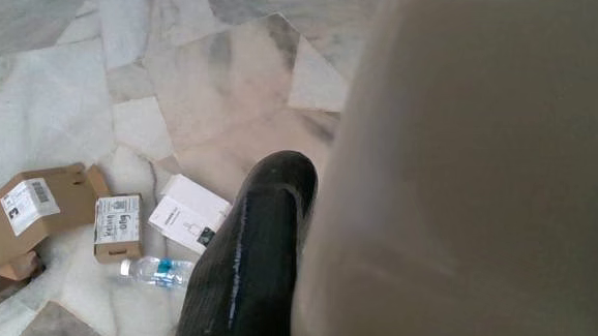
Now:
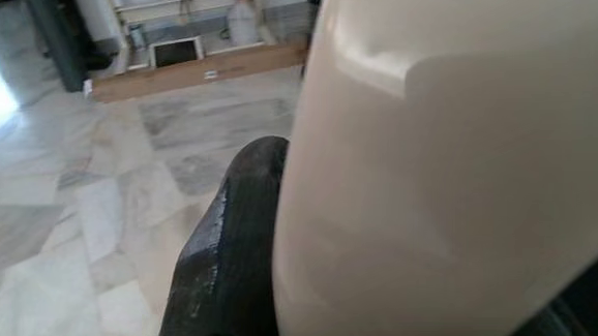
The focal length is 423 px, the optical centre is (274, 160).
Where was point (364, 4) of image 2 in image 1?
out of view
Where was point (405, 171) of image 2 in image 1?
out of view
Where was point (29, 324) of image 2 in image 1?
[42, 115]
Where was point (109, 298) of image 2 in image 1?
[125, 109]
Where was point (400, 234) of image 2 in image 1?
out of view
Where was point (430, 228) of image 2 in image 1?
out of view
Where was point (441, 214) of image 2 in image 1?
out of view
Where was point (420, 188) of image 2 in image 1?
out of view
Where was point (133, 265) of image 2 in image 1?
[153, 81]
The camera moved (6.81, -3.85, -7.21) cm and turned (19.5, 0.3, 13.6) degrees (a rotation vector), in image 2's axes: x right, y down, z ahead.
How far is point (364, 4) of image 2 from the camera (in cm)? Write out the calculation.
Same point in image 1: out of view, so can't triangulate
Depth by eye ~ 6.2 cm
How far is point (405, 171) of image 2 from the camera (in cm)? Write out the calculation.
Same point in image 1: out of view, so can't triangulate
Depth by eye ~ 6.1 cm
